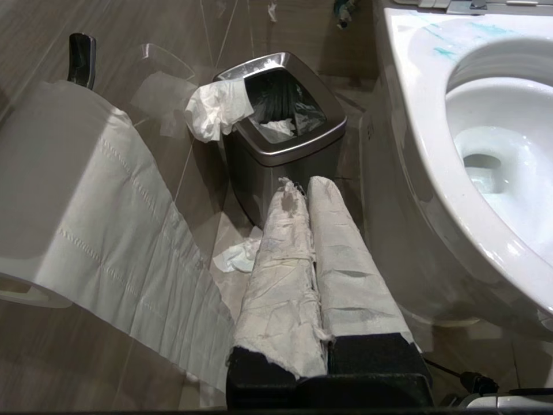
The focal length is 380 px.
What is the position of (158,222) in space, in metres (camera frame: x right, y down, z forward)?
(-0.079, 0.010, 0.249)

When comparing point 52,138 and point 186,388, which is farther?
point 186,388

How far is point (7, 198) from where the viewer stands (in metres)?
0.15

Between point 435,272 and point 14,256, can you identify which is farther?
point 435,272

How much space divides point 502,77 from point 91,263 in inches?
24.36

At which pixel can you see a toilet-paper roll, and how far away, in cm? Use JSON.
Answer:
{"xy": [33, 191], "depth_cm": 15.6}

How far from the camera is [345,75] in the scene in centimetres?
108.3

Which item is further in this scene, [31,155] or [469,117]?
[469,117]

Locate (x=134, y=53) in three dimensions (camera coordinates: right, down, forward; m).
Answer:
(-0.145, -0.157, 0.380)

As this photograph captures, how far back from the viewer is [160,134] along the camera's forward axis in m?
0.47

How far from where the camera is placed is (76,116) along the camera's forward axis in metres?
0.18

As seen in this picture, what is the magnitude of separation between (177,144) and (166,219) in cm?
30.4

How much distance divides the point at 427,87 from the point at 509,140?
243 mm

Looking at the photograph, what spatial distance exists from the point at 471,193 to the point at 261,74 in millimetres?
435

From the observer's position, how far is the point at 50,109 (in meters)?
0.18

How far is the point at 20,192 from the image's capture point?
153mm

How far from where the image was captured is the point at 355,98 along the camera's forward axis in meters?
1.06

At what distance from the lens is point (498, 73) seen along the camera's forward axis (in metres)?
0.56
